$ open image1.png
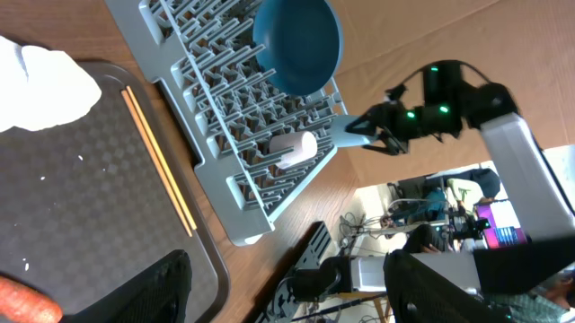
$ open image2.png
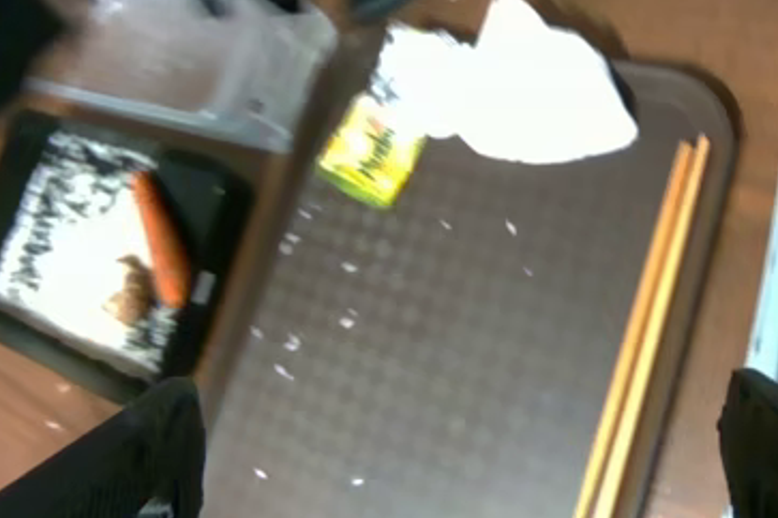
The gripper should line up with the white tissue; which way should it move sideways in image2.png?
right

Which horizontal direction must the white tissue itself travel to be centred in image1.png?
right

